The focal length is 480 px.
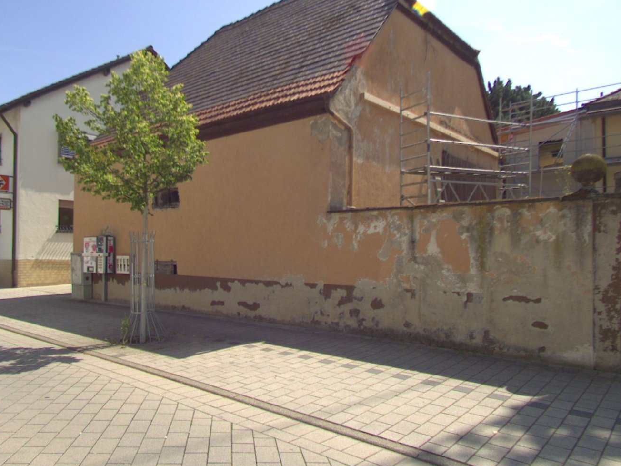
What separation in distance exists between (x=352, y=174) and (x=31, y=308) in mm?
8771

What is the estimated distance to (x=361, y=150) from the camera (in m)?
9.64

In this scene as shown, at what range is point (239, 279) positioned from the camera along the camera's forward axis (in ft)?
32.7

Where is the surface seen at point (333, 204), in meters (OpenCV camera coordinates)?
(0.39, -0.50, 8.82)

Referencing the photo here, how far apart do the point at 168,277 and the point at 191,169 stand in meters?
4.49

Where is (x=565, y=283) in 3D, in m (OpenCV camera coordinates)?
(3.21, 0.63, 6.56)

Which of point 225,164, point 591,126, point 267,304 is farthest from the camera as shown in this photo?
point 591,126

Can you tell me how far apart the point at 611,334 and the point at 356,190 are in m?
4.65

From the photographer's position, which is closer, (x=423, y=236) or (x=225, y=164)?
(x=423, y=236)

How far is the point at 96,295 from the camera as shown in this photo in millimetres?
13355

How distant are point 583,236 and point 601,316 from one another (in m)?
0.97

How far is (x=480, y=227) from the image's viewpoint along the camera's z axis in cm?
719

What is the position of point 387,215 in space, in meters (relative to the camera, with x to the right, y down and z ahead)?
(1.23, -0.27, 8.00)

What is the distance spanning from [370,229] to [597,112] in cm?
1751

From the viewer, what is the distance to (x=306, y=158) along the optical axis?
905 centimetres

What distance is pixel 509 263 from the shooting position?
22.8ft

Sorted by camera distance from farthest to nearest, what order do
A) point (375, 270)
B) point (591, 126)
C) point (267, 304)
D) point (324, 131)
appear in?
1. point (591, 126)
2. point (267, 304)
3. point (324, 131)
4. point (375, 270)

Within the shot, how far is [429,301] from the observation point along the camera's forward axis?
7592 mm

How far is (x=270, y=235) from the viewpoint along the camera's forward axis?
31.3 ft

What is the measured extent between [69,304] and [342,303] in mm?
8134

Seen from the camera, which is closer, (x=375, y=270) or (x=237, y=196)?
(x=375, y=270)

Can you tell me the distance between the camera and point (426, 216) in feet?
25.1

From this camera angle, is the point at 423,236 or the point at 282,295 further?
the point at 282,295
